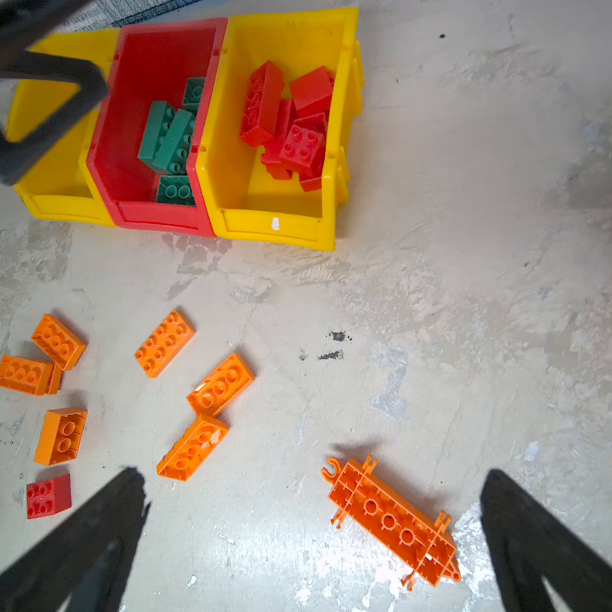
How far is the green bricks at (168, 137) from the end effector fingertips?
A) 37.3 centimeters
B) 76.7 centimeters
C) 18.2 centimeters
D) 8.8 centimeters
A
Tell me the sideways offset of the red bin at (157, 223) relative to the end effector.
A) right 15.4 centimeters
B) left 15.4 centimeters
B
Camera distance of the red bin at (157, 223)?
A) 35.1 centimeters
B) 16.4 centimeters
A
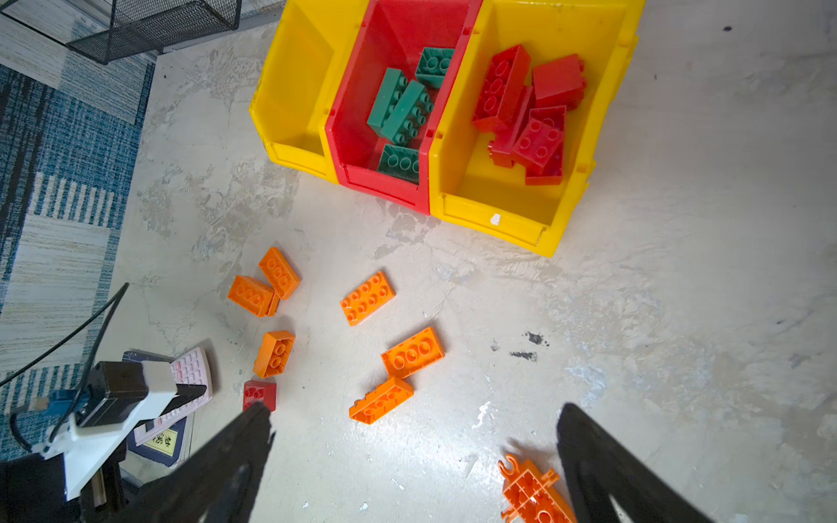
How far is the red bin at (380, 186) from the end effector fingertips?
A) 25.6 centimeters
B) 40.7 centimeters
A
